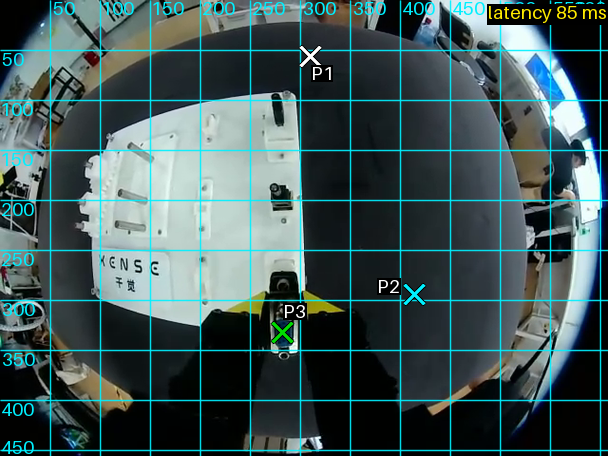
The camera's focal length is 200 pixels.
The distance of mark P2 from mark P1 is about 34 cm.
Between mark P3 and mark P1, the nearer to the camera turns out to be mark P3.
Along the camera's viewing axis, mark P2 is 18 cm out.
